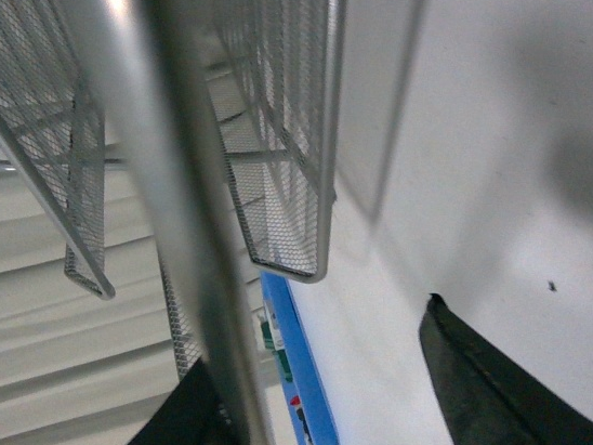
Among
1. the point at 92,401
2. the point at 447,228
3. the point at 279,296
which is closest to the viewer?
the point at 447,228

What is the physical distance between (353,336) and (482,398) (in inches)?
11.19

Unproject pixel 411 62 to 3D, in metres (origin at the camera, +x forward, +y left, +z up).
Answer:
(0.180, -0.048, 0.067)

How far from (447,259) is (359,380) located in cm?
21.8

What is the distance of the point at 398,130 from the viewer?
205 mm

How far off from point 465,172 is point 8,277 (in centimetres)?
65.2

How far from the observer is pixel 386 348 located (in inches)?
11.39

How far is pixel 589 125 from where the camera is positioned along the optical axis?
108mm

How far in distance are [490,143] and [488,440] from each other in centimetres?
9.7

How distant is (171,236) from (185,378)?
0.032 metres

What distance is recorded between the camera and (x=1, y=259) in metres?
0.567

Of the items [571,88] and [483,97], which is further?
[483,97]

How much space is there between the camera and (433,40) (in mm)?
162

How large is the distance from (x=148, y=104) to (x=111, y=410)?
3.561 ft

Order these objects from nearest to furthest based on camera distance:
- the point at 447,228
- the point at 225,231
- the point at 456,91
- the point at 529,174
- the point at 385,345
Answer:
the point at 225,231, the point at 529,174, the point at 456,91, the point at 447,228, the point at 385,345

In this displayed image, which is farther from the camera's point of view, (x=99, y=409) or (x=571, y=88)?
(x=99, y=409)

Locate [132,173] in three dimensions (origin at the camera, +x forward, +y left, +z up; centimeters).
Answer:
(5.9, 2.3, 0.7)

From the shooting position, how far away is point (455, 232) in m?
0.178

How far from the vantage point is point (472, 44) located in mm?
142

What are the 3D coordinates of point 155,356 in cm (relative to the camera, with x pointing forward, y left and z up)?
(90.4, 29.8, -28.3)

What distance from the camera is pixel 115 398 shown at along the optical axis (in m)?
0.937

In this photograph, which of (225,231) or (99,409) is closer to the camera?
(225,231)

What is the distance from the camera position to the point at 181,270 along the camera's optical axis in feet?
0.207
